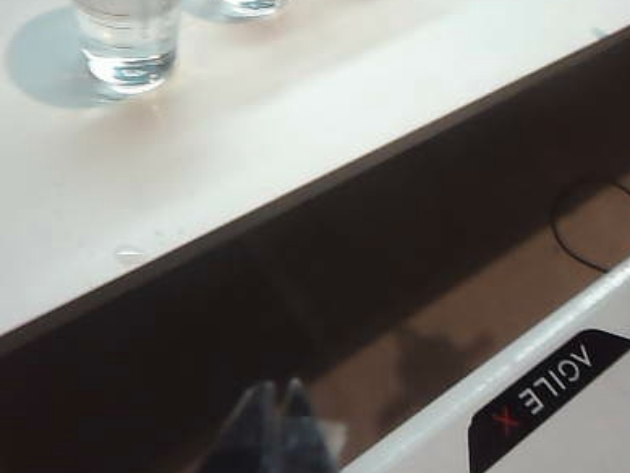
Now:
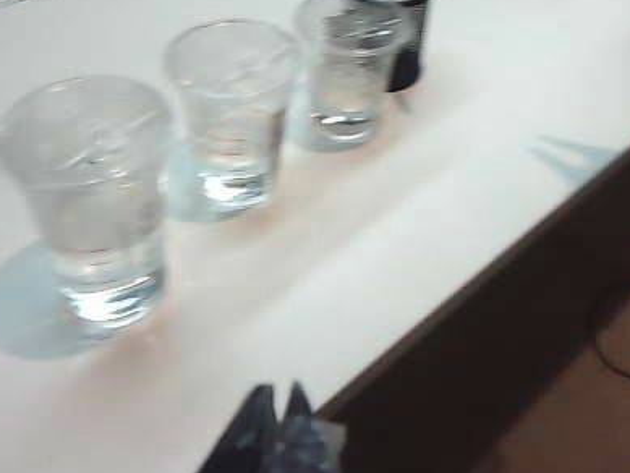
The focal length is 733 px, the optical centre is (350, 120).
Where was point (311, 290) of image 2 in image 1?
[302, 96]
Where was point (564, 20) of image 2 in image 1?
out of view
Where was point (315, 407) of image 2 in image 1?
[289, 188]
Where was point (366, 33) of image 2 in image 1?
out of view
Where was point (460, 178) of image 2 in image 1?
[456, 27]
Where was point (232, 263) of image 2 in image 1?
[235, 61]
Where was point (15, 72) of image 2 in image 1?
out of view
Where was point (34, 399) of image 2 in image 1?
[48, 137]
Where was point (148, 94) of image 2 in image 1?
out of view
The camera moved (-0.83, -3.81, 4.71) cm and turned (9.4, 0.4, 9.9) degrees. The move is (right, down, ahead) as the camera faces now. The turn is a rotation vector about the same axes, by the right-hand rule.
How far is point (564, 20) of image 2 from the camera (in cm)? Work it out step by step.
In image 1: out of view, so can't triangulate
Estimated depth ≈ 81.6 cm
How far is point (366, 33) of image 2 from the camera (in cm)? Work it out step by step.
In image 1: out of view, so can't triangulate
Estimated depth ≈ 58.1 cm
